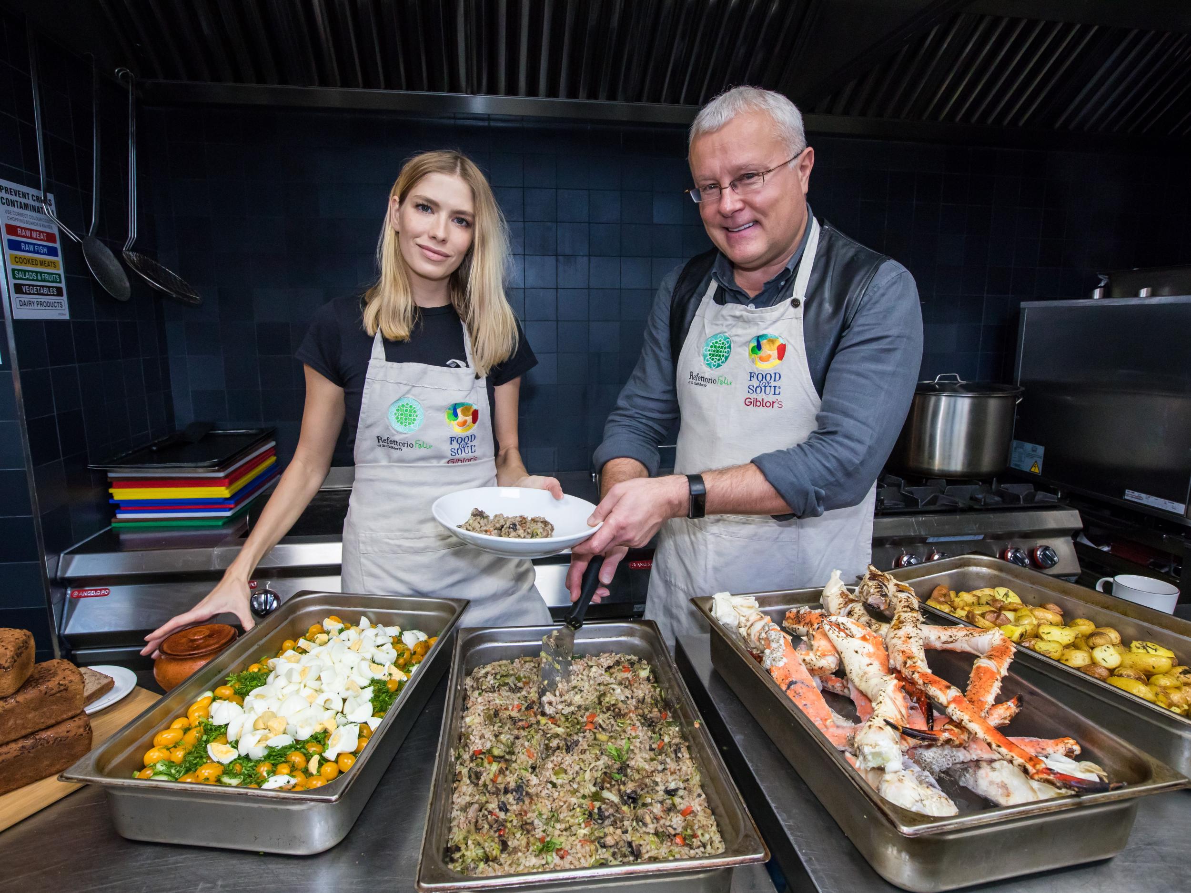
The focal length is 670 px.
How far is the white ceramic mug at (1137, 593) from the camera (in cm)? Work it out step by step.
Edge pixels: (1098, 580), (1176, 604)
True size ≈ 22.5 cm
Apparent size = √((1176 − 1098)² + (604 − 580)²) = 82 px
Depth = focal length × true size / apparent size = 670 × 22.5 / 82 = 183.8 cm
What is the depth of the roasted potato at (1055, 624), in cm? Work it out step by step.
Edge pixels: (1030, 609), (1077, 633)
True size ≈ 11.3 cm
Apparent size = √((1077 − 1030)² + (633 − 609)²) = 53 px
Depth = focal length × true size / apparent size = 670 × 11.3 / 53 = 142.8 cm
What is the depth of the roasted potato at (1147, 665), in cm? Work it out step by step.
Edge pixels: (1122, 659), (1171, 668)
True size ≈ 9.3 cm
Apparent size = √((1171 − 1122)² + (668 − 659)²) = 50 px
Depth = focal length × true size / apparent size = 670 × 9.3 / 50 = 124.6 cm
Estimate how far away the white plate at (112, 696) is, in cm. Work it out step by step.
Edge pixels: (85, 713), (134, 673)
True size ≈ 13.2 cm
Apparent size = √((134 − 85)² + (713 − 673)²) = 63 px
Depth = focal length × true size / apparent size = 670 × 13.2 / 63 = 140.4 cm
